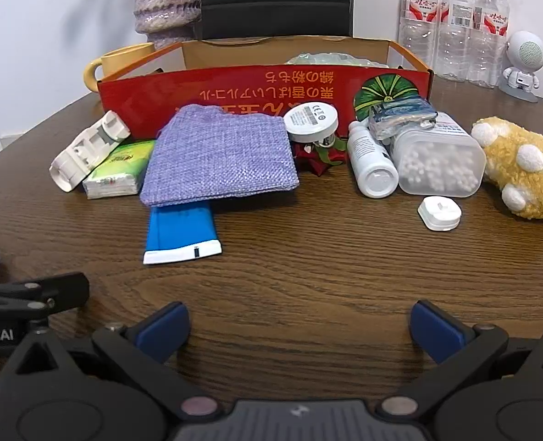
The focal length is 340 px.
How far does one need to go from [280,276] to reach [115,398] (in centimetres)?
12.9

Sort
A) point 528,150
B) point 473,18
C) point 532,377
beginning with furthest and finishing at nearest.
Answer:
point 473,18, point 528,150, point 532,377

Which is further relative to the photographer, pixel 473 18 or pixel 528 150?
pixel 473 18

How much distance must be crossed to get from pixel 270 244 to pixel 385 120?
0.117 meters

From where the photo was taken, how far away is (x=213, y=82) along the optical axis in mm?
288

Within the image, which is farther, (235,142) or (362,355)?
(235,142)

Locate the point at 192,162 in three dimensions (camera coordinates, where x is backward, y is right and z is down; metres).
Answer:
(-0.215, -0.052, -0.037)

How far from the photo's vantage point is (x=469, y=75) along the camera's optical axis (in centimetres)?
52.9

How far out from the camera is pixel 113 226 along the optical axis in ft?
0.727

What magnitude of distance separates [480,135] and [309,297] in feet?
0.593

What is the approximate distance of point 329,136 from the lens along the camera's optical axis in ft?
0.809

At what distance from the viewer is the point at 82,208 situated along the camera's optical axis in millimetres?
244

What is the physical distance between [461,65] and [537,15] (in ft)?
0.711

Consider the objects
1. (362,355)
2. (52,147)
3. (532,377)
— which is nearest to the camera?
(532,377)

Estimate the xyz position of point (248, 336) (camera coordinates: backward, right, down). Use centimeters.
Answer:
(-15.0, -1.1, 5.3)

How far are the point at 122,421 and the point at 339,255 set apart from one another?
0.154 m

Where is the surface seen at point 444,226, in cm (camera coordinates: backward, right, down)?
(-19.5, 10.8, 0.4)

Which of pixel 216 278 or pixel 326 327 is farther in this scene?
pixel 216 278

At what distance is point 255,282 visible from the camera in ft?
0.577

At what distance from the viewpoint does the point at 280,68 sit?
272 millimetres

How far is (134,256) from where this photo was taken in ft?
0.646

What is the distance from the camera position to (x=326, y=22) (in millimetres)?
467

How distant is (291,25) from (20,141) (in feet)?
1.534
